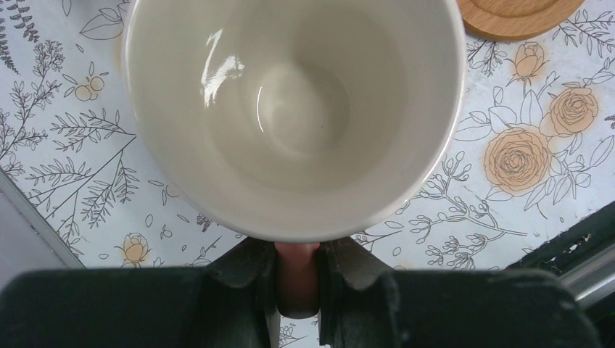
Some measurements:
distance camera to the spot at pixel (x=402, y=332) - 1.3 in.
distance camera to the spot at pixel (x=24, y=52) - 7.1 in.
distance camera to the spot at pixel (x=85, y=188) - 7.6 in.
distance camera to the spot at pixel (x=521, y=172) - 7.3 in.
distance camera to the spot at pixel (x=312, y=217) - 3.7 in.
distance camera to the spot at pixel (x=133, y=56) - 3.3 in.
